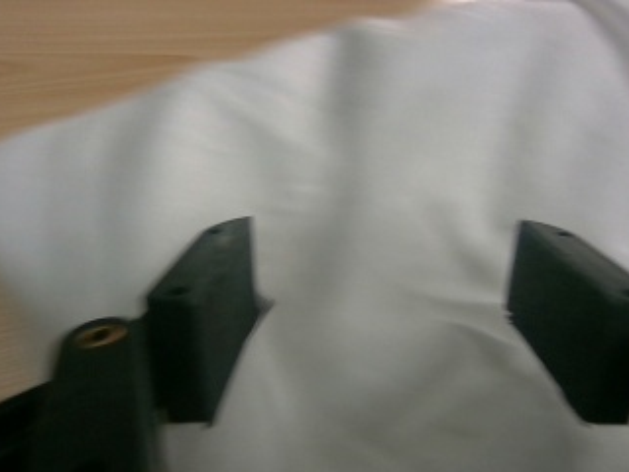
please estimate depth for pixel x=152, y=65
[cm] 20.7 centimeters
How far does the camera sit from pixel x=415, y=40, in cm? 24.9 centimeters
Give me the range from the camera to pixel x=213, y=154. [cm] 18.0 centimeters
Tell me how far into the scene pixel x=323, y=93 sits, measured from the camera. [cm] 20.8 centimeters
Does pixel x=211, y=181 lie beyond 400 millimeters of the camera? No
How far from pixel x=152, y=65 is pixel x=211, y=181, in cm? 7.7 centimeters
